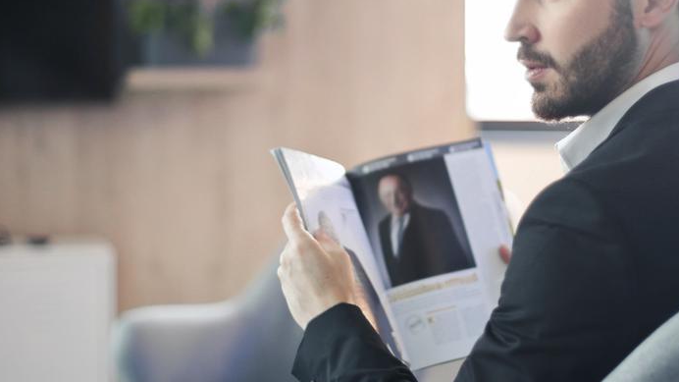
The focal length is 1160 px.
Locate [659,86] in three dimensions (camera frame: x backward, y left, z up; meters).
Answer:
(-1.16, -0.32, 0.11)

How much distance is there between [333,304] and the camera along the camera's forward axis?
1.27 metres

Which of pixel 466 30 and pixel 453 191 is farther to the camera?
pixel 466 30

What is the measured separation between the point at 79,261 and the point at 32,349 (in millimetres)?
297

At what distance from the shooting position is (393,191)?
149 centimetres

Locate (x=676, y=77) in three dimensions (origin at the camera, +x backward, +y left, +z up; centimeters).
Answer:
(-120, -35, 12)

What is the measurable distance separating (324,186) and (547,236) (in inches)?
16.9

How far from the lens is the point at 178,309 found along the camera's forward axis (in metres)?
3.02

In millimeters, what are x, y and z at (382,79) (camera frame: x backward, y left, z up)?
(-4085, -151, 396)

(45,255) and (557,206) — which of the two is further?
(45,255)

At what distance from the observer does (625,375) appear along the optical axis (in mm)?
1013

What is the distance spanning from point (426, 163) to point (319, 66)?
2552 mm

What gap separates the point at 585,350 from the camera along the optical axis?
104cm

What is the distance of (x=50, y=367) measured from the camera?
357 centimetres

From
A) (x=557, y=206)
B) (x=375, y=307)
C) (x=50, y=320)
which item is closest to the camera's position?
(x=557, y=206)

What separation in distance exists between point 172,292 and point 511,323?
305 centimetres

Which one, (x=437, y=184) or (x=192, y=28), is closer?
(x=437, y=184)

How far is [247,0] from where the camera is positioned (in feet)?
12.6

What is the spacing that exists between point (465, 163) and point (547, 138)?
2.68m

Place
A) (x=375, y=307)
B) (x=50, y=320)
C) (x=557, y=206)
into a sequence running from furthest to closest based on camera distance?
1. (x=50, y=320)
2. (x=375, y=307)
3. (x=557, y=206)

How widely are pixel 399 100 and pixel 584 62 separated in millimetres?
2864

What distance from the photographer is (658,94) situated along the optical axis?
1153mm

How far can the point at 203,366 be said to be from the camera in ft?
9.56
